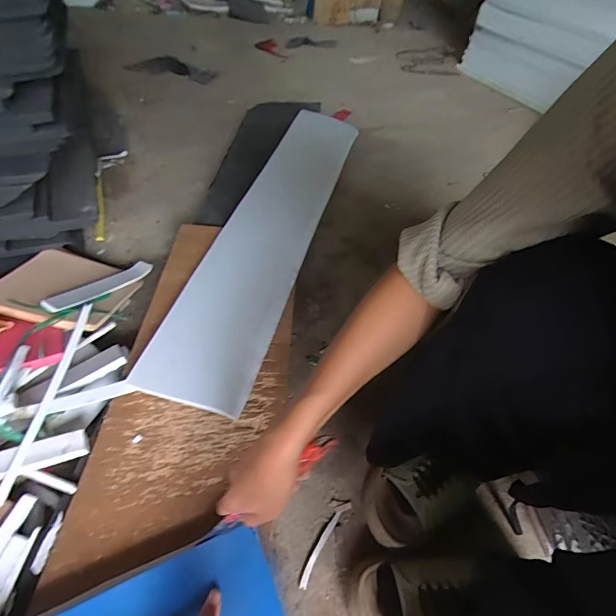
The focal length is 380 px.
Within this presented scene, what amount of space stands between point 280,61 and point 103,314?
1679 mm

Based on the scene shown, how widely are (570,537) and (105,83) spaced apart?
1462 mm

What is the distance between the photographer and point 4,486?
418 millimetres

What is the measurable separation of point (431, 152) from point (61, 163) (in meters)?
1.02

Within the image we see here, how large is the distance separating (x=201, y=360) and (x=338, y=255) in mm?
406

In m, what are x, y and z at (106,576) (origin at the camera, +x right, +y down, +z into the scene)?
(-0.204, 0.271, 0.387)

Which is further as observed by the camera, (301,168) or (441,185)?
(441,185)

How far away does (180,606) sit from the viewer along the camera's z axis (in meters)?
0.35

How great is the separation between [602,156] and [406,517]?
457 mm

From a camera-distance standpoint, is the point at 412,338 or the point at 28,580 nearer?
the point at 412,338

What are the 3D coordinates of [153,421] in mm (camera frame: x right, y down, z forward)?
(-198, 145, 491)

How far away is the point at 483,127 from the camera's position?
1527 millimetres

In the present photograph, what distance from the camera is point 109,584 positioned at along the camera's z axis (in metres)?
0.37

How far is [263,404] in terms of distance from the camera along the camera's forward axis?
522mm

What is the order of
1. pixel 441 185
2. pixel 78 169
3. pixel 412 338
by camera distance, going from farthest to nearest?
pixel 441 185 > pixel 78 169 > pixel 412 338

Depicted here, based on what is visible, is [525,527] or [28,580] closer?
[28,580]

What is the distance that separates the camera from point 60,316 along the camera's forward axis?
557mm

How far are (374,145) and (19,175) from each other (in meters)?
0.94

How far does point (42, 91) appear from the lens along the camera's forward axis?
57.3 centimetres

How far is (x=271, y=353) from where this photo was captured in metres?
0.57

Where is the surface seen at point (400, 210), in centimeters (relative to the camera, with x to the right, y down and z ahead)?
(24.0, -25.3, 99.1)

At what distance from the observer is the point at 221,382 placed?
52.2cm

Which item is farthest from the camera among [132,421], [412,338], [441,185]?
[441,185]
